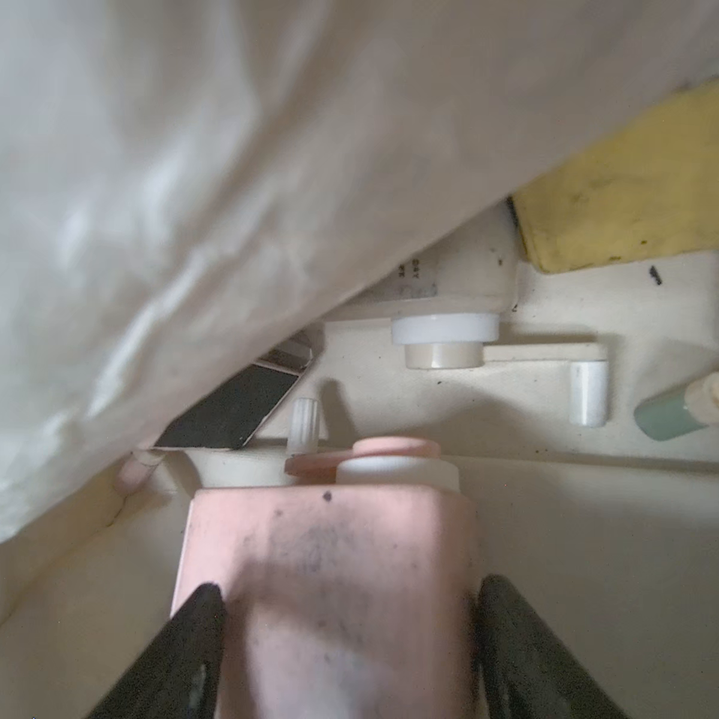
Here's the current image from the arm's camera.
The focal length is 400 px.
Camera frame vertical offset sign from the gripper's centerline for the smudged pink sharpener @ [329, 547] ... up
range to the smudged pink sharpener @ [329, 547] (millimetres) ... 88
end effector lateral offset to the smudged pink sharpener @ [329, 547] (millimetres; positive means left) ... -5
